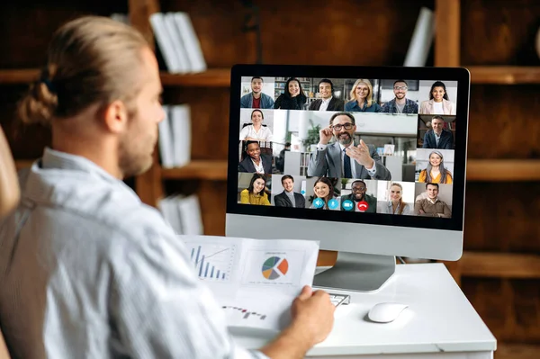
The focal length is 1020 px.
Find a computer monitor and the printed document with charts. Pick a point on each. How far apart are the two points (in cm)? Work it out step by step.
Computer monitor: pixel (350, 164), depth ~ 263.8 cm
Printed document with charts: pixel (253, 275), depth ~ 245.5 cm
Difference in the image plane ~ 36.8 cm
Depth difference = 263.8 - 245.5 = 18.3 cm
Distance = sqrt(difference in the image plane**2 + depth difference**2) = sqrt(36.8**2 + 18.3**2) = 41.1 cm
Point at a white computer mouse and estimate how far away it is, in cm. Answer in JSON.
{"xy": [386, 311], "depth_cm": 238.5}
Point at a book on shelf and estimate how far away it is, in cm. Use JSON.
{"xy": [175, 136], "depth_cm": 385.4}
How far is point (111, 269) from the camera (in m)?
1.90
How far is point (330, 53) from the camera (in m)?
3.95
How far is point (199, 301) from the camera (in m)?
1.96
